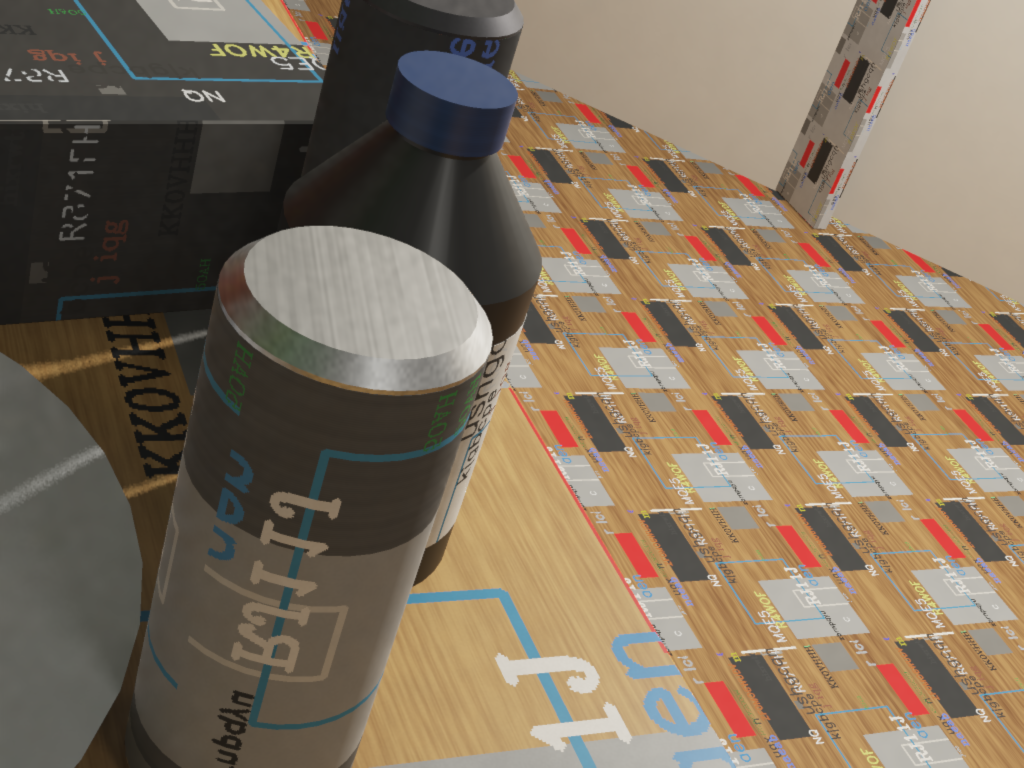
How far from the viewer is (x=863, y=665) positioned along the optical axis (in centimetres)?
182.8

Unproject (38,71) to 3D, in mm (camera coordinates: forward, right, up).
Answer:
(448, -144, 95)

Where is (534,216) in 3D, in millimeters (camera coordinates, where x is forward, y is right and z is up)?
(2579, 39, 294)

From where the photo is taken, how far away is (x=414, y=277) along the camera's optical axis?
286 mm

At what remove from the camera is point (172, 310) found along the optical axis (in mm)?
491

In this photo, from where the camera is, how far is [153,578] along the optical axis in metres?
0.390

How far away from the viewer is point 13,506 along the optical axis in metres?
0.379

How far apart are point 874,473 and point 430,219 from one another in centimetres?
194.4

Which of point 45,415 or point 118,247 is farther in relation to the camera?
point 118,247

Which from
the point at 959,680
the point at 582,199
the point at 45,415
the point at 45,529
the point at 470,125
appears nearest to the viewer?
the point at 470,125

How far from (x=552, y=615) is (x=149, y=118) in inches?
7.53

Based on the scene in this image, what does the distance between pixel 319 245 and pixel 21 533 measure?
13.8 cm

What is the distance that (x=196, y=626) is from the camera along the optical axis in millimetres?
297

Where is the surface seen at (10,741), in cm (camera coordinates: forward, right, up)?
(31.6, -10.8, -7.7)

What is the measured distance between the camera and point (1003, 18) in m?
2.671

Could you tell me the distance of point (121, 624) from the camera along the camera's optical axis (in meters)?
0.347

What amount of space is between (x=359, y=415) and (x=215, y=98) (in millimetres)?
237

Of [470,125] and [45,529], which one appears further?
[45,529]

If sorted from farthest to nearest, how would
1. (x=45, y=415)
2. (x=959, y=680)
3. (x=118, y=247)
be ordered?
(x=959, y=680) → (x=118, y=247) → (x=45, y=415)

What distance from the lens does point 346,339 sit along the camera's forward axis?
0.262m

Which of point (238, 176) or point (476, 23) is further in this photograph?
point (238, 176)

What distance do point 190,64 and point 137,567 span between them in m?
0.192

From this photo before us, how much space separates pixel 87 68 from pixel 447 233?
170mm
